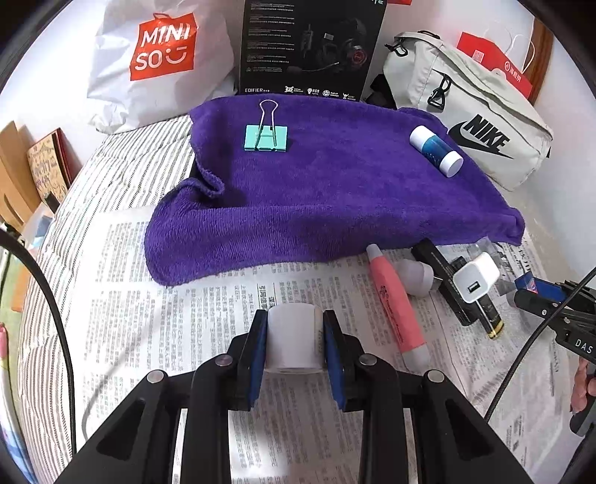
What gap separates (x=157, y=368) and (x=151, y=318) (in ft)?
0.102

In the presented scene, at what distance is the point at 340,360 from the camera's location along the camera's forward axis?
79 millimetres

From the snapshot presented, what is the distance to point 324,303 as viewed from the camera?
5.43 inches

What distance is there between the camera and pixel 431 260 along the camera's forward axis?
152mm

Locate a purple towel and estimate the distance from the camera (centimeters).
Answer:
[320, 179], 19.2 centimeters

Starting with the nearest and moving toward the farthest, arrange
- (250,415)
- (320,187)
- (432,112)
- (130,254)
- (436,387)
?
1. (436,387)
2. (250,415)
3. (130,254)
4. (320,187)
5. (432,112)

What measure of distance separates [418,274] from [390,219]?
0.041 meters

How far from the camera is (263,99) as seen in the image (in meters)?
0.225

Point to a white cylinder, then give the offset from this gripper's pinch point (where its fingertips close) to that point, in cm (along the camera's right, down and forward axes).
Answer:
[292,341], offset (0.0, 0.2, -3.4)

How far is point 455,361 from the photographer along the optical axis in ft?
0.391

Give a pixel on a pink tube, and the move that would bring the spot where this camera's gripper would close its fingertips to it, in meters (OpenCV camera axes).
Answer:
(397,309), offset (0.062, -0.004, -0.005)

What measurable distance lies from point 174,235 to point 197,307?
0.044 meters

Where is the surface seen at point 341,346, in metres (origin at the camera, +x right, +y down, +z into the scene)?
(0.019, 0.036, 0.088)

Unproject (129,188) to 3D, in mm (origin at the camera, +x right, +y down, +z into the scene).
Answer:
(-163, -69, 176)

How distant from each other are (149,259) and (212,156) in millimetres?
96

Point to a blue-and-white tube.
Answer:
[436, 151]

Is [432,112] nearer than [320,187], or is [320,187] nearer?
[320,187]

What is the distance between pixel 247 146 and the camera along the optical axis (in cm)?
20.1

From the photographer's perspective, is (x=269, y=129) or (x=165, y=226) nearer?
(x=165, y=226)

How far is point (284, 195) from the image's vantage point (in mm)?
176

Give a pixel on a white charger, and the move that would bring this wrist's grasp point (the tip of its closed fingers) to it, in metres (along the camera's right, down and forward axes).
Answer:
(477, 277), offset (0.126, -0.021, -0.010)

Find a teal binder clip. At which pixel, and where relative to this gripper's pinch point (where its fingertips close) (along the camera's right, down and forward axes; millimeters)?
(266, 137), offset (-27, -154, 71)

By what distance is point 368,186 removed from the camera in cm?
19.5
